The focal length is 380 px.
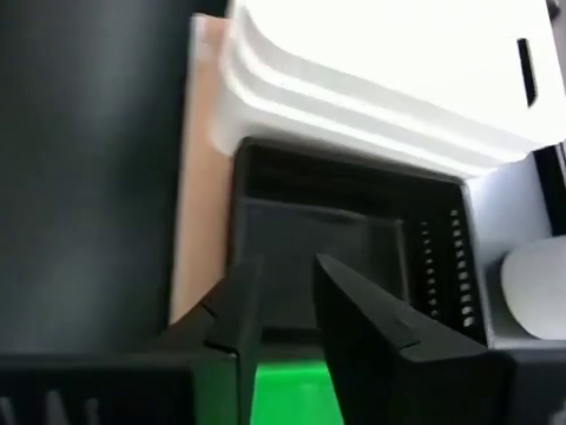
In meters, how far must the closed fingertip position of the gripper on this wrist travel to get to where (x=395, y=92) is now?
0.119

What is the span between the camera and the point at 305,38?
6.67 inches

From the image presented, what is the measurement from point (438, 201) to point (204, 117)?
18.2 centimetres

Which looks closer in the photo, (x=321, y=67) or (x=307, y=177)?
(x=321, y=67)

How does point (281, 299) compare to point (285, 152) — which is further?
point (281, 299)

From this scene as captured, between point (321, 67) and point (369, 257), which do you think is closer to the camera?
point (321, 67)

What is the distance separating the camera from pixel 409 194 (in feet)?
0.944

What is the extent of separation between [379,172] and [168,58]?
214mm

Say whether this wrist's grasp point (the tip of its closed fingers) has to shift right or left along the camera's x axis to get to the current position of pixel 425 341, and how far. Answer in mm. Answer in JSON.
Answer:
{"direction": "right", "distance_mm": 20}

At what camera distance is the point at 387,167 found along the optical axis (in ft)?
0.838

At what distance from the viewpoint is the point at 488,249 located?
0.418m

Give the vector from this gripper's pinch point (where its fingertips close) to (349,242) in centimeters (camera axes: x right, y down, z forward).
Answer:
(4.9, 0.5, 20.2)

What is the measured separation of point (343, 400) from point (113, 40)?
0.342m

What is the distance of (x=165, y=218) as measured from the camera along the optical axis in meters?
0.293

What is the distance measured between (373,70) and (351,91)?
0.045 ft

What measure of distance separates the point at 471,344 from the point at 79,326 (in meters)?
0.255

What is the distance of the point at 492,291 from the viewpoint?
402mm

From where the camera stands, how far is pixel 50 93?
0.941 feet

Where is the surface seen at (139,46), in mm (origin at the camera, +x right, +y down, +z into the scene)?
(-126, -146, 330)

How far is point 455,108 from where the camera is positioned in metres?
0.198

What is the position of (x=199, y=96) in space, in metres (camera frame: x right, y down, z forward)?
(-0.062, -0.087, 0.284)

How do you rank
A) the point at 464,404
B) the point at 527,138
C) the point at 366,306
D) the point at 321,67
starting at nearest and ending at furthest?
the point at 464,404
the point at 366,306
the point at 321,67
the point at 527,138

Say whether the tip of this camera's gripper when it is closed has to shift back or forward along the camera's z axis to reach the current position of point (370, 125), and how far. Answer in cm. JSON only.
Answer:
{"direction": "forward", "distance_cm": 10.5}

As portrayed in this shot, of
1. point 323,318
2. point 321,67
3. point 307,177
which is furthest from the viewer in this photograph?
point 307,177

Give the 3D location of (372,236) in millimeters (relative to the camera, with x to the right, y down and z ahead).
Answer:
(72, 20, 321)

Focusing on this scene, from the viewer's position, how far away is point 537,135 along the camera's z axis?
0.224 meters

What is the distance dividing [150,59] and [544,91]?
29.6 cm
